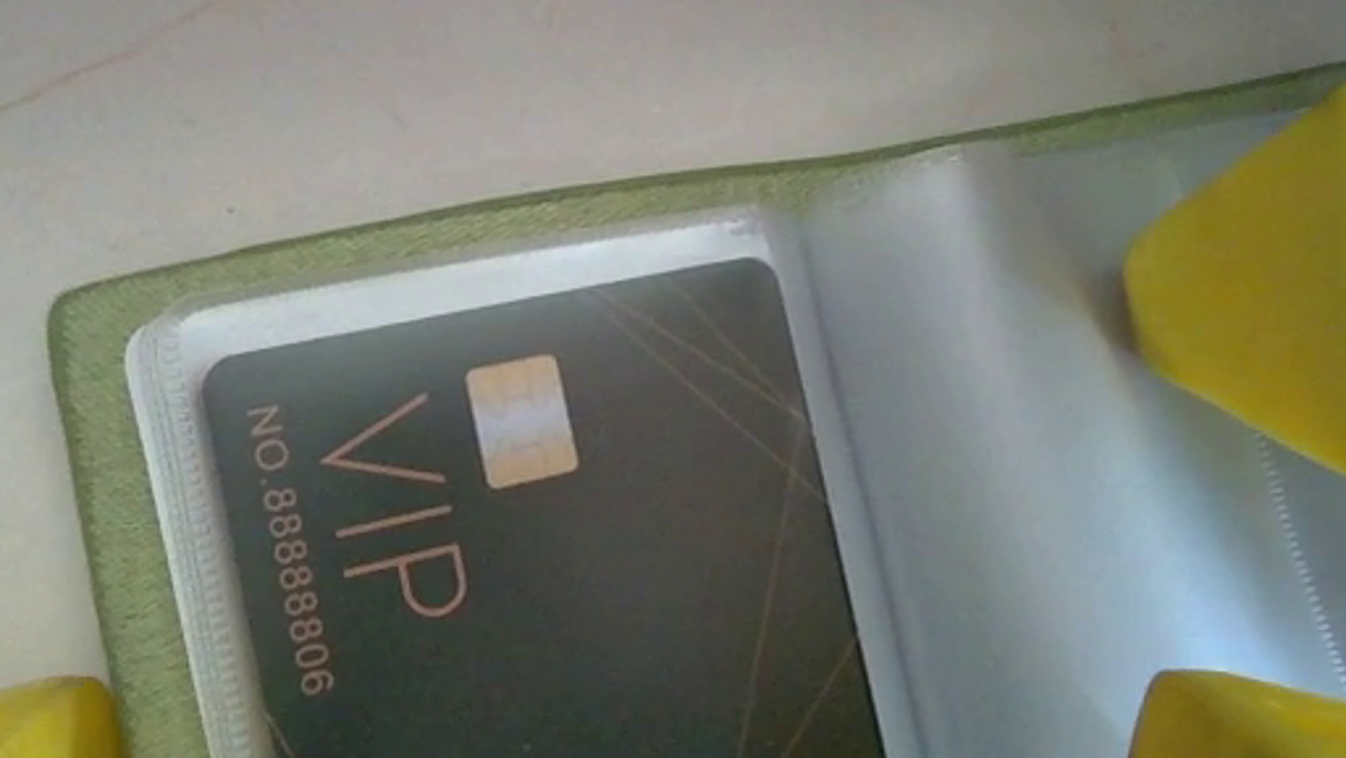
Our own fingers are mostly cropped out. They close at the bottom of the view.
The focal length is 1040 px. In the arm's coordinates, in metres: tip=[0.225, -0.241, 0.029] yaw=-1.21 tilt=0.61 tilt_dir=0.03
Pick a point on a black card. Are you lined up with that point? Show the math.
Black card: pixel (557, 609)
Where the gripper would land if lowered straight down: (617, 717)
Gap right in the image ~ -0.006 m
Gap up in the image ~ 0.011 m
Image right, in the arm's axes = (cos(yaw), sin(yaw)) = (cos(-1.21), sin(-1.21)) = (0.353, -0.936)
Image up, in the arm's axes = (-sin(yaw), cos(yaw)) = (0.936, 0.353)
Move = gap right * image right + gap up * image up = -0.006 * (0.353, -0.936) + 0.011 * (0.936, 0.353) = (0.008, 0.009) m
Goal = tip + move = (0.225, -0.241) + (0.008, 0.009) = (0.233, -0.232) m
Distance to move = sqrt(0.008**2 + 0.009**2) = 0.012 m
Lined up (within 0.02 m)? 0.012 < 0.02, so yes
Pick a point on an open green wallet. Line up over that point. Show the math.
Open green wallet: pixel (98, 478)
Where the gripper would land if lowered straight down: (617, 717)
Gap right in the image ~ -0.048 m
Gap up in the image ~ 0.023 m
Image right, in the arm's axes = (cos(yaw), sin(yaw)) = (cos(-1.21), sin(-1.21)) = (0.353, -0.936)
Image up, in the arm's axes = (-sin(yaw), cos(yaw)) = (0.936, 0.353)
Move = gap right * image right + gap up * image up = -0.048 * (0.353, -0.936) + 0.023 * (0.936, 0.353) = (0.005, 0.053) m
Goal = tip + move = (0.225, -0.241) + (0.005, 0.053) = (0.230, -0.188) m
Distance to move = sqrt(0.005**2 + 0.053**2) = 0.053 m
Lined up already (within 0.02 m)? 0.053 >= 0.02, so no
